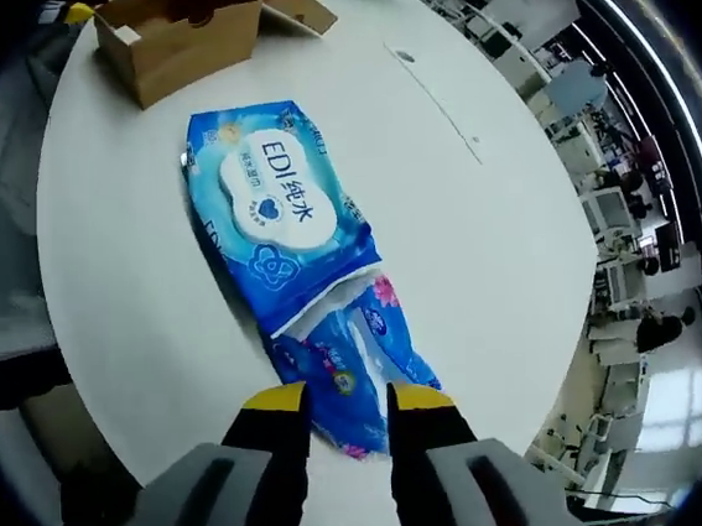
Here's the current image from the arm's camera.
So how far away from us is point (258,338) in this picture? 19 centimeters
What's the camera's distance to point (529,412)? 29 centimeters
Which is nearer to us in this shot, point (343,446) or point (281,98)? Point (343,446)
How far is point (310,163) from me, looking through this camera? 20 centimeters
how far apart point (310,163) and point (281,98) 13 centimeters
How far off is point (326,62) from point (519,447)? 65 centimeters
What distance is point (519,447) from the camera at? 27 centimeters
